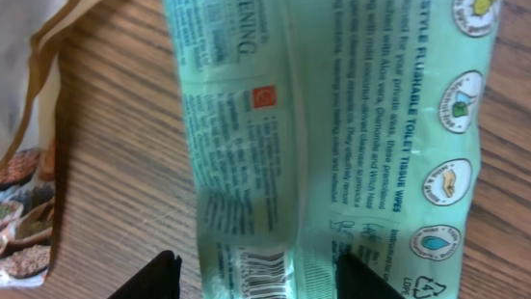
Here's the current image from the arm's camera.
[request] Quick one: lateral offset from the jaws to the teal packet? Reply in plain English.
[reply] To be in line with the teal packet, the fingertips should slide 1.5 centimeters right.
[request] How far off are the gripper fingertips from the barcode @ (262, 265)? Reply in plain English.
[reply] The distance from the fingertips to the barcode @ (262, 265) is 0.7 centimeters.
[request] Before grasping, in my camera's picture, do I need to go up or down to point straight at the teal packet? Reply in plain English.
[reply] In image space, the end effector points at the teal packet after moving up.
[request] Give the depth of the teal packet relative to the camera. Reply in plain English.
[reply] The picture puts the teal packet at a depth of 6.7 centimeters.
